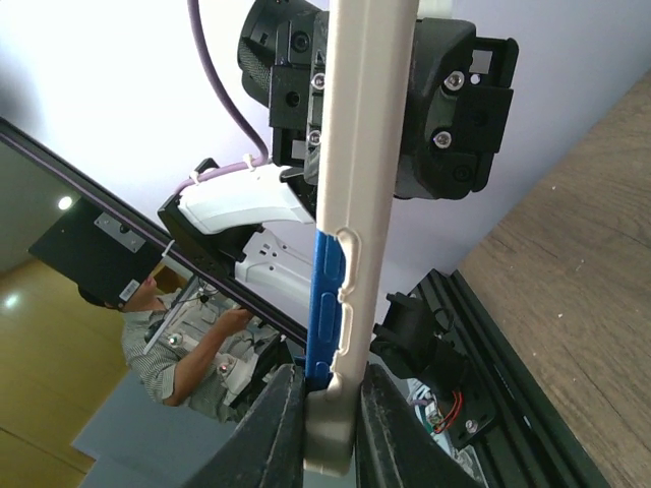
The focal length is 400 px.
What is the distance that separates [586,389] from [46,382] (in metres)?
3.812

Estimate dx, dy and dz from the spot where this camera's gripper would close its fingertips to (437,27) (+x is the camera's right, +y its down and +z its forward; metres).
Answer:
(0.038, -0.110, 0.042)

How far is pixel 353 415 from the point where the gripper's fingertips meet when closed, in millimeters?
12

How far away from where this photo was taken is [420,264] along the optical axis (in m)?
0.822

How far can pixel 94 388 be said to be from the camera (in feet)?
10.661

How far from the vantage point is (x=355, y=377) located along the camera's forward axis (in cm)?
8.1

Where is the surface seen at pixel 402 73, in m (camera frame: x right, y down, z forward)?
(0.012, -0.026, 0.061)

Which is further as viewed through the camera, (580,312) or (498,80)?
(580,312)

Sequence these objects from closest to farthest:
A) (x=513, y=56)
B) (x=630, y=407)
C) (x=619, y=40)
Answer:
(x=513, y=56)
(x=630, y=407)
(x=619, y=40)

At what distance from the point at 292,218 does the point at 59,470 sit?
12.013ft

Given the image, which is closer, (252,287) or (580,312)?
(580,312)

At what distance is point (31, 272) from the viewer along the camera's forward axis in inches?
131.43

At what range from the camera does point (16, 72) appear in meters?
0.718

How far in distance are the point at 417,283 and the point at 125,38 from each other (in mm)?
715

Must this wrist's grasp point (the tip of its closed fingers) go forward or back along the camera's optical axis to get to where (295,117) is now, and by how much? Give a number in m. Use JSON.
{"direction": "forward", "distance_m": 0.084}

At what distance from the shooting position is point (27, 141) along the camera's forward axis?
2.476 ft

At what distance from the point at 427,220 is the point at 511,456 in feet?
1.536

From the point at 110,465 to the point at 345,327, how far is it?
3733mm

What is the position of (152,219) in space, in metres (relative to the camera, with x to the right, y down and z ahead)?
(-0.349, -0.051, 0.805)

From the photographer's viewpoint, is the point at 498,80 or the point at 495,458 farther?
the point at 495,458

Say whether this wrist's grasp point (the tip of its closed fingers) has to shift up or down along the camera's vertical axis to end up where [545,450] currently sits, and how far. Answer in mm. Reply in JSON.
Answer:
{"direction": "down", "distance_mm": 167}

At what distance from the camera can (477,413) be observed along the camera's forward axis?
0.465 m

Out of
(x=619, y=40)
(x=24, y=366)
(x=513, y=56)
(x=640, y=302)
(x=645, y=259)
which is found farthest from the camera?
(x=24, y=366)

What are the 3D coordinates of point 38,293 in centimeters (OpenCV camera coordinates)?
(-240.5, 41.6, 330.8)

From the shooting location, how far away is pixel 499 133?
0.167 metres

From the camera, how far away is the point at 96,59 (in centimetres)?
69.6

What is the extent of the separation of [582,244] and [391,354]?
28.4cm
